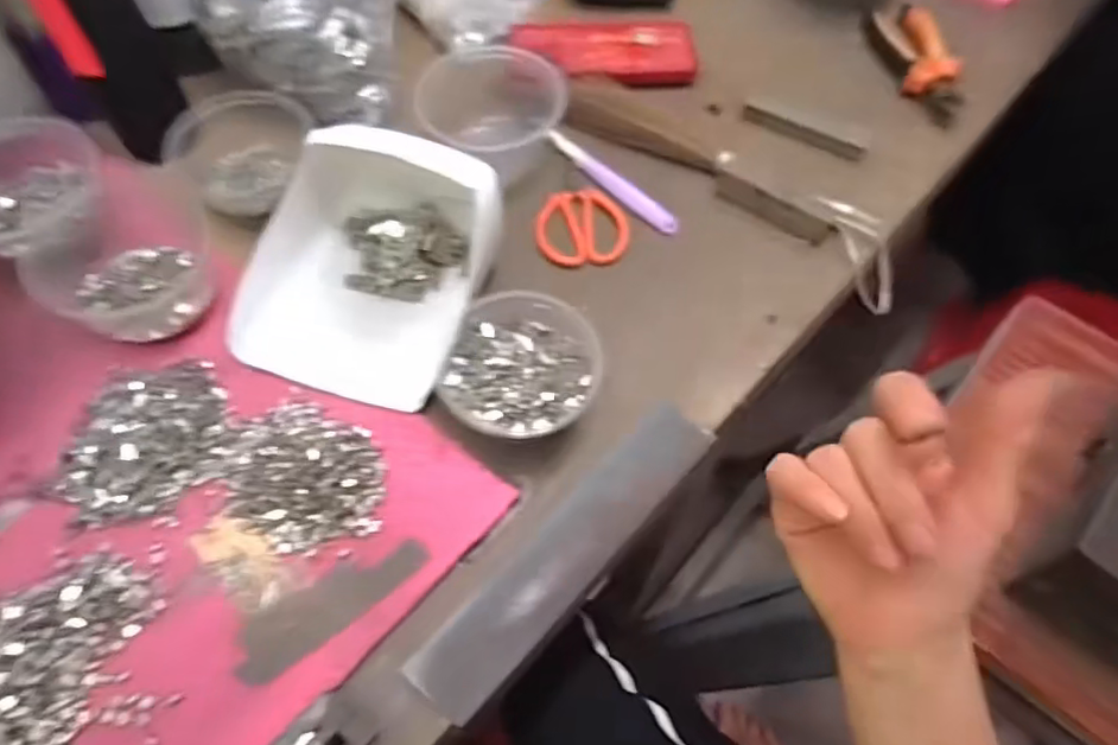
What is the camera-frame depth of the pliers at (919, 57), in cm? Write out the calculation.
Edges: (885, 6), (952, 122)
True span parallel to the image plane ≈ 12.2 cm
Span in the image = √((952 - 885)² + (122 - 6)²) = 134 px
Focal length ≈ 710 px
Depth = focal length · true span / span in the image = 710 · 12.2 / 134 = 64.6 cm
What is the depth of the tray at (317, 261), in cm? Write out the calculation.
Edges: (424, 138), (315, 390)
True span parallel to the image plane ≈ 19.0 cm
Span in the image = √((424 - 315)² + (390 - 138)²) = 275 px
Depth = focal length · true span / span in the image = 710 · 19.0 / 275 = 49.1 cm
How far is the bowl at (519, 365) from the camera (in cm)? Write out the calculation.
Edges: (438, 381), (602, 380)
True span parallel to the image plane ≈ 10.8 cm
Span in the image = √((602 - 438)² + (381 - 380)²) = 164 px
Depth = focal length · true span / span in the image = 710 · 10.8 / 164 = 46.8 cm
